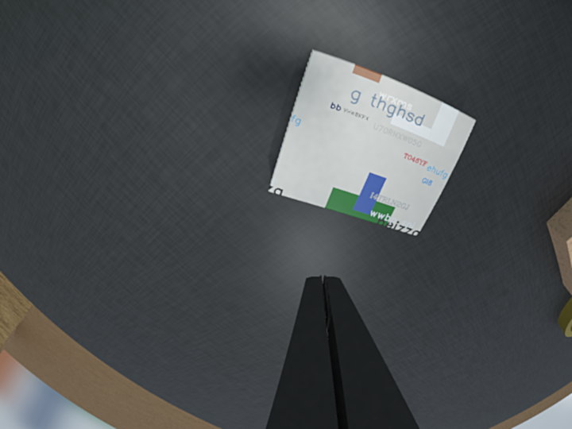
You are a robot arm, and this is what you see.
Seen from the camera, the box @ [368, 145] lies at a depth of 17 cm.
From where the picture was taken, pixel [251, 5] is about 15 cm away.
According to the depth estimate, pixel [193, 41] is 17 cm from the camera.
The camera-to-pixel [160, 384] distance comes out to 40 cm.
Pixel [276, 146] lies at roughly 20 cm from the camera.
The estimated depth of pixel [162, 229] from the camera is 24 cm.
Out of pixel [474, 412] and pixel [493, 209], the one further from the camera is pixel [474, 412].
